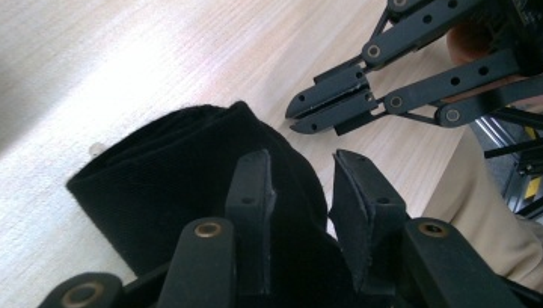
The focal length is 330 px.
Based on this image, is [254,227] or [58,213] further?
[58,213]

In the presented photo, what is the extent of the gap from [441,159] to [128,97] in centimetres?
18.5

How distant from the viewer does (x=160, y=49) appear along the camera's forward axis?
15.2 cm

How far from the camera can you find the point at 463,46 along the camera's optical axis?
0.164 metres

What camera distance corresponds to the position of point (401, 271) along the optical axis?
0.073 metres

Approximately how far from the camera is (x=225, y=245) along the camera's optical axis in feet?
0.211

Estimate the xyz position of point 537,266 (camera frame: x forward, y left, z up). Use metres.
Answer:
(0.310, -0.254, -0.107)

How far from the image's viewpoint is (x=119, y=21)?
0.481ft

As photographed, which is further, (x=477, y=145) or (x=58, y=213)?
(x=477, y=145)

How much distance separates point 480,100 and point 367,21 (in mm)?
102

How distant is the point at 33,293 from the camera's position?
11.7cm

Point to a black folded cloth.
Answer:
(177, 180)

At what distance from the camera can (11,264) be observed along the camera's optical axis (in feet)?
0.382

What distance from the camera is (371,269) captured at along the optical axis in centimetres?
7.7

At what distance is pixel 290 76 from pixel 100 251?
12.2cm

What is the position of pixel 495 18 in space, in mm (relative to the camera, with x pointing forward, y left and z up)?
(134, -92, 55)

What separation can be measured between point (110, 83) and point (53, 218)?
0.059 m

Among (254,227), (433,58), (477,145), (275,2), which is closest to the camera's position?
(254,227)
